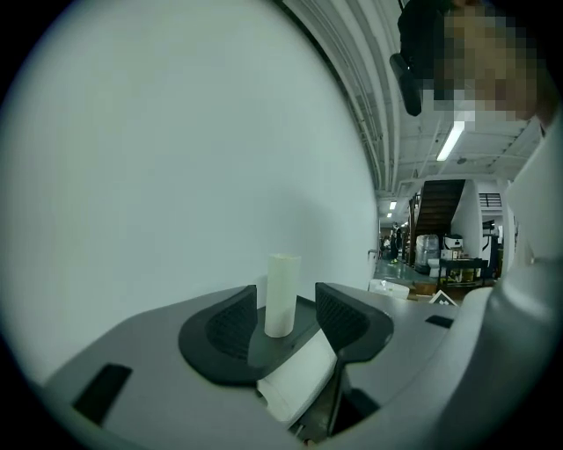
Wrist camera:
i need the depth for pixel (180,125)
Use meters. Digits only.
0.102
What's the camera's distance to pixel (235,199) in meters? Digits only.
0.163
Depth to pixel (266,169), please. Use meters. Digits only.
0.203
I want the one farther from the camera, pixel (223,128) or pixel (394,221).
pixel (394,221)
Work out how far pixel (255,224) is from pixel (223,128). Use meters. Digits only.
0.138
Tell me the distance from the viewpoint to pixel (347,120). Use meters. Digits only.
0.824
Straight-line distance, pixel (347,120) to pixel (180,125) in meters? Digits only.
1.180
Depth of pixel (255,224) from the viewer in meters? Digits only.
0.189
